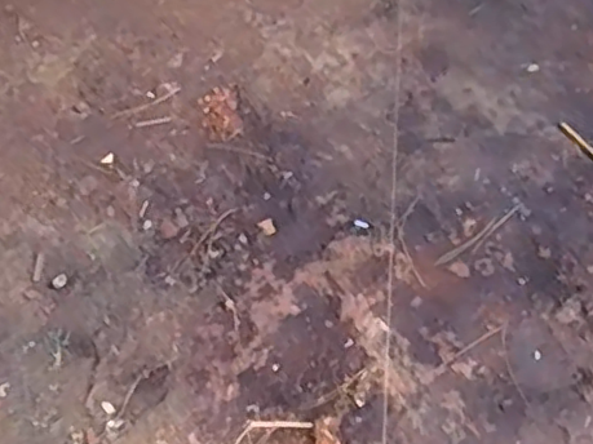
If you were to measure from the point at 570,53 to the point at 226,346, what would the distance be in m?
1.03

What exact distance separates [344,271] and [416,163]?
28.8cm

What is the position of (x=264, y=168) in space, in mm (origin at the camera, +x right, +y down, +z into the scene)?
(-66, -108, 1607)

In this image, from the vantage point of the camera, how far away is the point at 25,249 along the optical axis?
1.48m

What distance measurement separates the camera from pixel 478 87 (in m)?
1.71

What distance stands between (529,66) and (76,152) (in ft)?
3.27

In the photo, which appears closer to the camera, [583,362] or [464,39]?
[583,362]

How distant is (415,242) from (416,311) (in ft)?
0.49

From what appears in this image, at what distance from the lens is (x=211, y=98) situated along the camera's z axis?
5.563ft

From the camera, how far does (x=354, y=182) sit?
1591 millimetres

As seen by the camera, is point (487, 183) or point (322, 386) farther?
point (487, 183)

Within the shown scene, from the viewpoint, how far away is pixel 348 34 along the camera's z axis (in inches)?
69.46

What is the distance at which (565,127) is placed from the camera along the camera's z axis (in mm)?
1659

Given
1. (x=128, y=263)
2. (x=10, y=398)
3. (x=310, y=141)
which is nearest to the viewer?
(x=10, y=398)

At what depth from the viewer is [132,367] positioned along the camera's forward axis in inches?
54.15

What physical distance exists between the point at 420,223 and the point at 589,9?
716 mm

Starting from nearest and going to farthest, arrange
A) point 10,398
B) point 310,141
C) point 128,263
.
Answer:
1. point 10,398
2. point 128,263
3. point 310,141

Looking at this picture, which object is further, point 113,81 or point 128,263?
point 113,81

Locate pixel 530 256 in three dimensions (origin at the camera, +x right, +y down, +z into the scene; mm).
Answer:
(463, 69, 1527)

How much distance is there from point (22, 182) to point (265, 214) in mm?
483

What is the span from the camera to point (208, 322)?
143.0cm

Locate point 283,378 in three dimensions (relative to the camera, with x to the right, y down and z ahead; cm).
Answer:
(-2.3, 28.5, 138.6)

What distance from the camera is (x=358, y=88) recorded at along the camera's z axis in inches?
67.18
